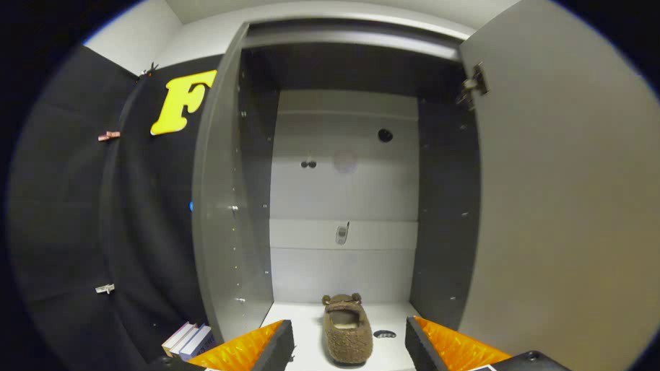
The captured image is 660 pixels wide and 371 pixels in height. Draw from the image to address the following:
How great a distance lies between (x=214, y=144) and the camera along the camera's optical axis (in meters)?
0.255

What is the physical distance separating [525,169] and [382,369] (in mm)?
353

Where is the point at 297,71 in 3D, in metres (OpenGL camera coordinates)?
(-0.069, 0.269, -0.429)

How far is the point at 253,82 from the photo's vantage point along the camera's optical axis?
352mm

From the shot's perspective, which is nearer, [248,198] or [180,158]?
[248,198]

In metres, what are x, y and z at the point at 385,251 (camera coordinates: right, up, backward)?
(0.124, -0.169, -0.502)

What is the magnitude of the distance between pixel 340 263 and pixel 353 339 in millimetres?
244

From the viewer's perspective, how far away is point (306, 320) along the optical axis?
0.393 metres

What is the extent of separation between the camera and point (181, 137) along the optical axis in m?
0.699

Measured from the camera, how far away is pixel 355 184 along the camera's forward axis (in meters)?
0.521

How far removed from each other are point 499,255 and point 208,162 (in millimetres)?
358

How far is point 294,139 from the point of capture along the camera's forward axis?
20.97 inches

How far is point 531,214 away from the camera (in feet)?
0.560

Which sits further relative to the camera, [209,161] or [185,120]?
[185,120]

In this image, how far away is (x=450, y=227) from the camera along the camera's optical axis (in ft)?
1.151

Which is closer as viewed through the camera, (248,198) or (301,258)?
(248,198)

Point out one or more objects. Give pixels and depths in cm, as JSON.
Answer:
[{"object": "metal hinge", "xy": [476, 84], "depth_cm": 26.2}, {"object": "shoe cabinet", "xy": [346, 192], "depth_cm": 51.9}, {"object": "fuzzy brown shoe", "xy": [346, 333], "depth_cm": 26.8}]

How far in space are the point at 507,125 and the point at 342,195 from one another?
0.372 m
